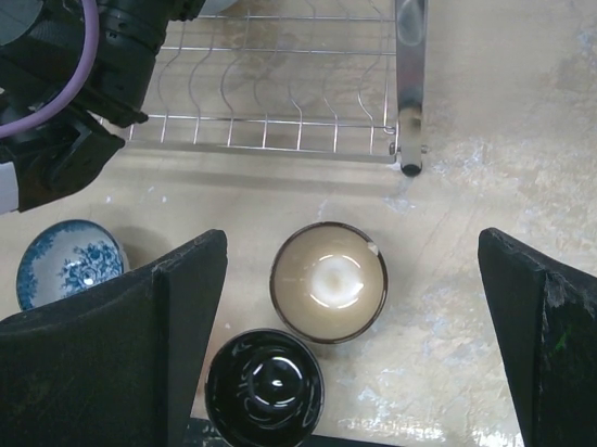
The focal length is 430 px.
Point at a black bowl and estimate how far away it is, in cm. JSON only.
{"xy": [264, 384], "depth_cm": 42.9}
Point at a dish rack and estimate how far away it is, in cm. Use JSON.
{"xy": [307, 69], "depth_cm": 50.8}
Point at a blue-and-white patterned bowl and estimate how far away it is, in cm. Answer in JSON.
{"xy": [73, 256], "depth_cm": 47.4}
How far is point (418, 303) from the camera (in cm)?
44.4
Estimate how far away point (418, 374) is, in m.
0.43
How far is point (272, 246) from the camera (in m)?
0.47
